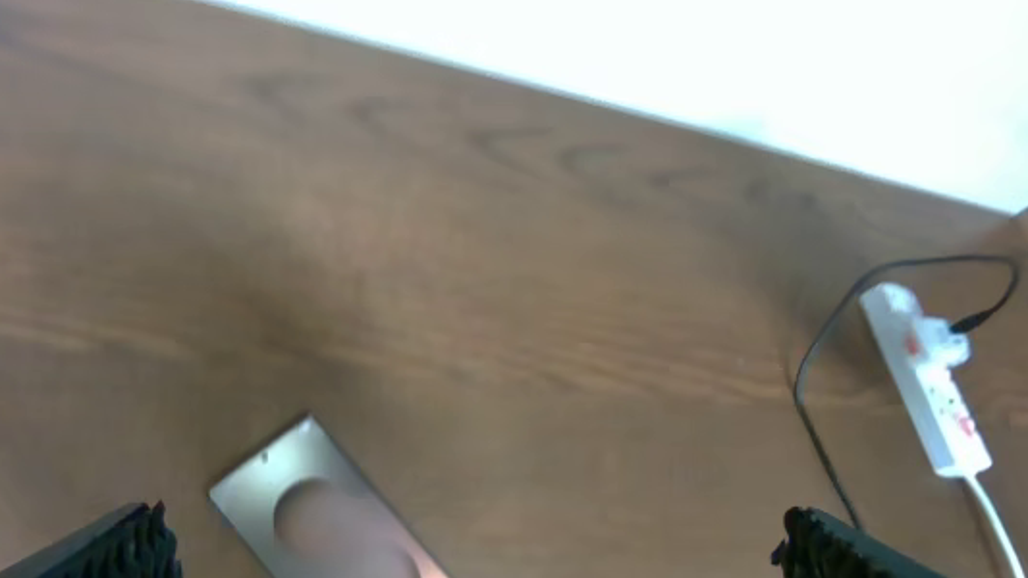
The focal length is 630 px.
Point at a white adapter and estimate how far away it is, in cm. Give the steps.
Position in the image: (922, 349)
Edges: (896, 284), (980, 470)
Span in pixels = sqrt((980 - 896)^2 + (470 - 284)^2) = 204 px
True span: about 20.4 cm
Distance from the camera = focal length * true span / span in pixels = 630 * 20.4 / 204 = 63.0 cm
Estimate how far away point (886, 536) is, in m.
0.540
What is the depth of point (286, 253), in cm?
45.5
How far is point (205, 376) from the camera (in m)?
0.391
